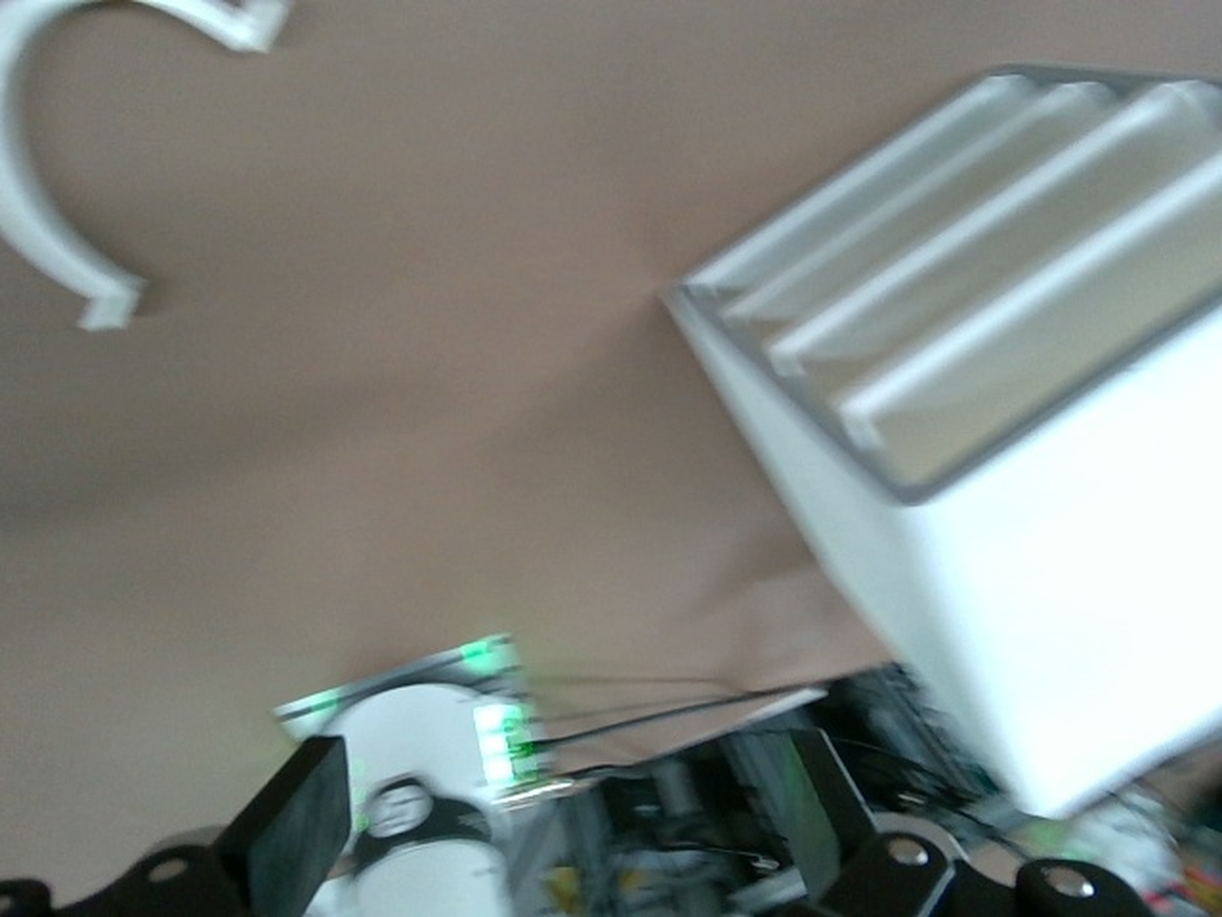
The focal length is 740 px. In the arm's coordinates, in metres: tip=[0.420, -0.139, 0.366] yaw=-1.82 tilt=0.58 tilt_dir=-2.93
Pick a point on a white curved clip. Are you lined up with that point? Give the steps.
White curved clip: at (35, 230)
Where the gripper would land: (430, 248)
Gap right in the image ≈ -0.195 m
Gap up in the image ≈ 0.038 m
Image right, in the arm's axes = (cos(yaw), sin(yaw)) = (cos(-1.82), sin(-1.82)) = (-0.247, -0.969)
Image up, in the arm's axes = (-sin(yaw), cos(yaw)) = (0.969, -0.247)
Move = gap right × image right + gap up × image up = -0.195 × (-0.247, -0.969) + 0.038 × (0.969, -0.247) = (0.085, 0.180) m
New position = tip + move = (0.420, -0.139) + (0.085, 0.180) = (0.505, 0.041) m
Length of the move = √(0.085² + 0.180²) = 0.199 m
Lined up (within 0.02 m)? 0.199 ≥ 0.02, so no
